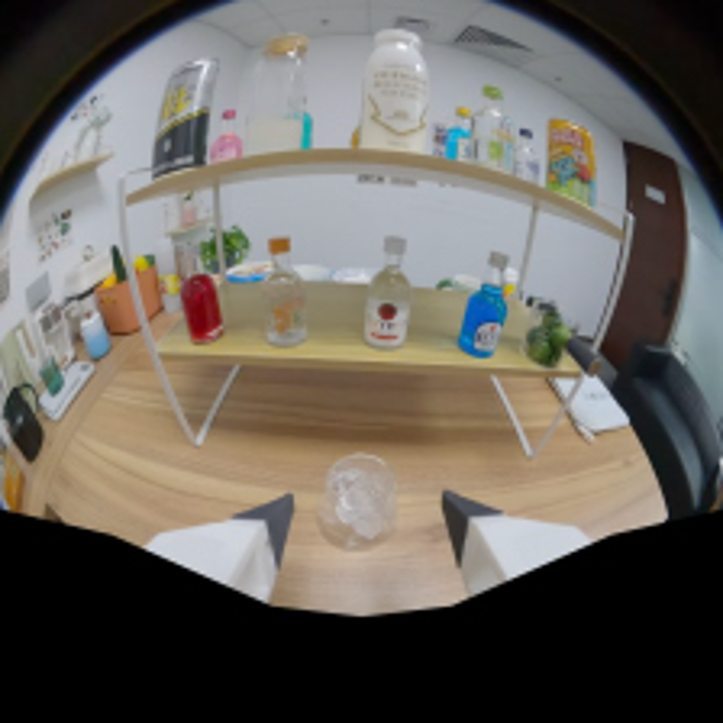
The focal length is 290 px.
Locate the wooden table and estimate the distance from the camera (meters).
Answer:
(195, 459), 0.315 meters

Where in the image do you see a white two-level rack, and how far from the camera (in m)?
(379, 162), 0.151 m

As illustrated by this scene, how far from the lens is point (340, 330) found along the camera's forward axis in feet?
0.936

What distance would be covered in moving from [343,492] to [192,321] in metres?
0.224

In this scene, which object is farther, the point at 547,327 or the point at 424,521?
the point at 424,521

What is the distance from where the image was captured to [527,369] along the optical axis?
0.247 m

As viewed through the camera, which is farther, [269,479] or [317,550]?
[269,479]

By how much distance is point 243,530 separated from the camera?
0.264 feet

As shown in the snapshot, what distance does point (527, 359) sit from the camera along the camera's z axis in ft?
0.854

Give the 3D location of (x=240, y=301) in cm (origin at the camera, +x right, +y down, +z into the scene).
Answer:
(-15.9, -8.1, 34.1)

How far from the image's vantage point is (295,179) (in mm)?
1610

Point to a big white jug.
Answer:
[395, 91]

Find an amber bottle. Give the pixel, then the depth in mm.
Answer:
[285, 305], 227 mm

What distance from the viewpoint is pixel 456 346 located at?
0.271m

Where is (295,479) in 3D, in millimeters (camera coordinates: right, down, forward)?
(-80, 140, 314)

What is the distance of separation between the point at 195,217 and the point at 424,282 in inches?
65.07

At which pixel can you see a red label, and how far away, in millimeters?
(385, 308), 232 millimeters

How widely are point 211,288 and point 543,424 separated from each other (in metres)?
0.511

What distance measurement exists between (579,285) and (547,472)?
2.583 m

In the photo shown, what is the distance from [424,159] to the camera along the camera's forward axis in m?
0.147

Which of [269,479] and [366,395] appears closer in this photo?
[269,479]

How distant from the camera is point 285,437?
0.366 metres

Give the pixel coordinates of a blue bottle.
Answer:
(482,317)
